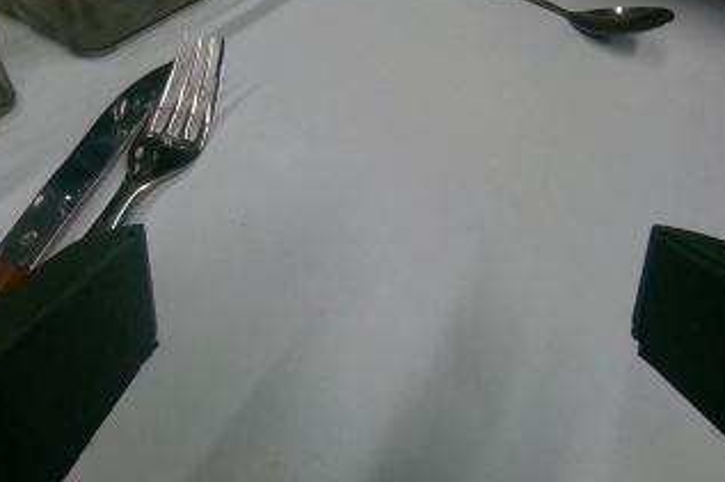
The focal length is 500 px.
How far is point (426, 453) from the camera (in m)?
0.12
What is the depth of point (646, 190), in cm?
20.0
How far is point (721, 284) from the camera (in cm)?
6.7
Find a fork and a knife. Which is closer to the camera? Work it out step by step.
Fork: at (170, 142), depth: about 17.8 cm
Knife: at (3, 268), depth: about 13.0 cm
Depths: 13.0 < 17.8
Closer to the camera: knife
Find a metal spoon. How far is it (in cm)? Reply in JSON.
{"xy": [620, 19], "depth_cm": 26.1}
